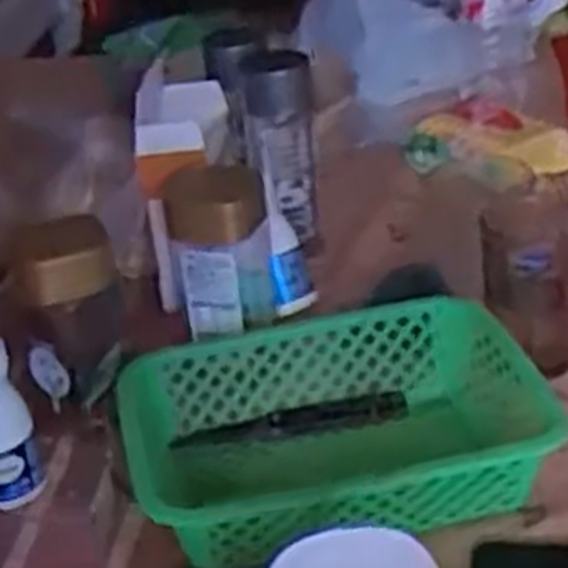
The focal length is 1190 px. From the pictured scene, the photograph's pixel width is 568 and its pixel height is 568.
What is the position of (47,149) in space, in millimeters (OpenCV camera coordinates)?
(-216, -123, 1086)

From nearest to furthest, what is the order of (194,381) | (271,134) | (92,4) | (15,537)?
(15,537)
(194,381)
(271,134)
(92,4)

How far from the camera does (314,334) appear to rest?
2.598ft

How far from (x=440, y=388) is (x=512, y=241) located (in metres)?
0.108

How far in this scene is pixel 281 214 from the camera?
94.3cm

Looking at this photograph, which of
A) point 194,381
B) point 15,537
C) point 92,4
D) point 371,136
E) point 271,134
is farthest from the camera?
point 92,4

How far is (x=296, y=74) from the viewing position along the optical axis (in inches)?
33.30

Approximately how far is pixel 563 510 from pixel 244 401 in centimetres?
21.6

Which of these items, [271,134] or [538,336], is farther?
[271,134]

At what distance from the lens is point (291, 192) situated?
0.939 metres

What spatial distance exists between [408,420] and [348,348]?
62mm

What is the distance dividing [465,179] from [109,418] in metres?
0.337

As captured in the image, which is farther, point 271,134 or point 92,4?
point 92,4

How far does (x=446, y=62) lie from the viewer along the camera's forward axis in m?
1.237

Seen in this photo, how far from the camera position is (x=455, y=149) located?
1066mm

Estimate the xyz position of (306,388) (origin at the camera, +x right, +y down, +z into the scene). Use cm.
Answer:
(1.5, 7.0, 79.5)

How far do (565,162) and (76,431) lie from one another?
0.515 metres

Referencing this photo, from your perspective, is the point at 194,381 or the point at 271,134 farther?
the point at 271,134

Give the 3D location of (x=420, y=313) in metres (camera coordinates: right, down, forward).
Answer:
(0.090, 0.020, 0.793)

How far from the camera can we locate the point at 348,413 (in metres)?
0.787

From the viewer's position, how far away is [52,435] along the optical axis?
0.798 meters

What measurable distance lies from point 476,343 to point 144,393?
0.218 meters

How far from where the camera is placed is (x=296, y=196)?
94.1 cm
